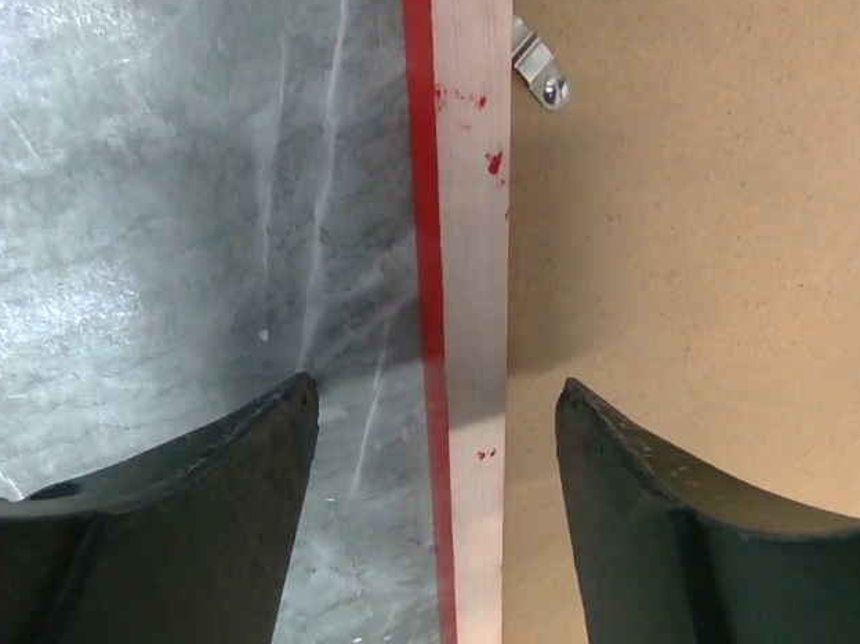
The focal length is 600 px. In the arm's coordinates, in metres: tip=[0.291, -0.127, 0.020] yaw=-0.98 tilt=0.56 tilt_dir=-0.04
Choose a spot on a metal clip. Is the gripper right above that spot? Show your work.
Metal clip: at (532, 58)
Spot straight below the gripper: (430, 378)
Offset right in the picture: about 0.020 m
Offset up in the picture: about 0.075 m
Picture right, in the arm's axes = (cos(yaw), sin(yaw)) = (cos(-0.98), sin(-0.98)) = (0.557, -0.830)
Picture up, in the arm's axes = (-sin(yaw), cos(yaw)) = (0.830, 0.557)
Move = offset right * picture right + offset up * picture up = 0.020 * (0.557, -0.830) + 0.075 * (0.830, 0.557) = (0.073, 0.025) m
New position = tip + move = (0.291, -0.127) + (0.073, 0.025) = (0.364, -0.102) m
Distance to move = sqrt(0.073^2 + 0.025^2) = 0.077 m
Lined up (within 0.02 m)? 0.077 >= 0.02, so no
